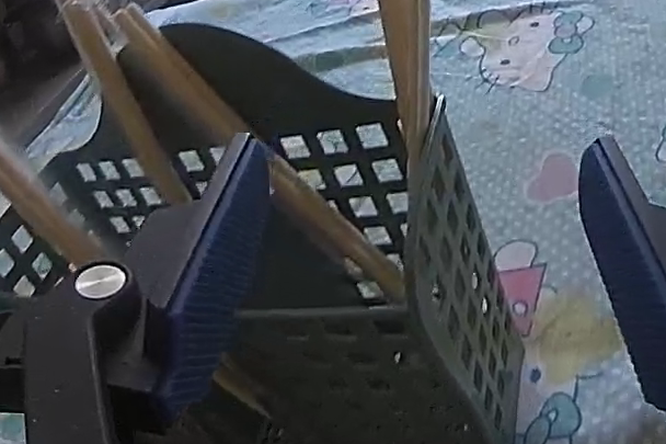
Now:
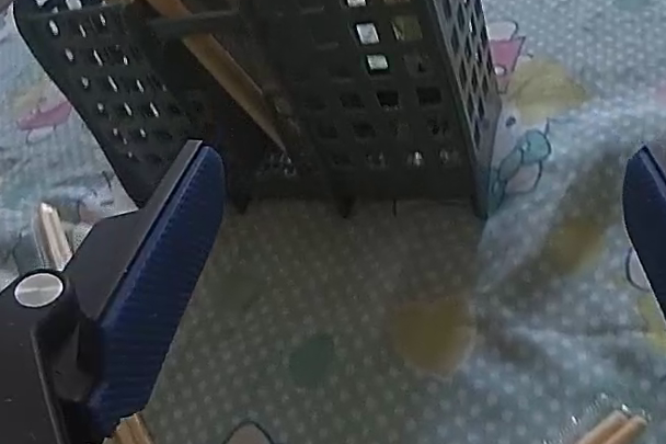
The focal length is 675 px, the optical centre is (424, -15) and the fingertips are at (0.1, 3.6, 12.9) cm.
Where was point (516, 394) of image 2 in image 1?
out of view
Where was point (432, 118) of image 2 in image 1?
[442, 397]
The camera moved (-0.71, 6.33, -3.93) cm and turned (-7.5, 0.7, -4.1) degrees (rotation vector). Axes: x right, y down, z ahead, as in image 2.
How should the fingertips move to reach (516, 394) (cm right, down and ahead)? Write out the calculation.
In image 1: out of view, so can't triangulate
Depth by eye ≈ 17.5 cm
Right of the camera ≈ 2.8 cm
Down from the camera ≈ 12.3 cm
Offset = (right, down, depth) - fingertips = (2.8, 12.3, 17.5) - (0.1, 3.6, 12.9) = (2.7, 8.7, 4.6) cm
Is that point where the fingertips would close? no
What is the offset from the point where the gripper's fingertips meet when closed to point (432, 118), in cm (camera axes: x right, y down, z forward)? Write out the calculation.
In image 1: (442, 397)
Lens distortion: too large to triangulate
Depth by eye ≈ 22.8 cm
Right of the camera = (x - centre x) × depth / focal length = (432 - 424) × 22.8 / 675 = 0.3 cm
Down from the camera = (y - centre y) × depth / focal length = (118 - (-15)) × 22.8 / 675 = 4.5 cm
Offset = (right, down, depth) - fingertips = (0.3, 4.5, 22.8) - (0.1, 3.6, 12.9) = (0.2, 0.9, 9.9) cm
Is that point where the fingertips would close? no
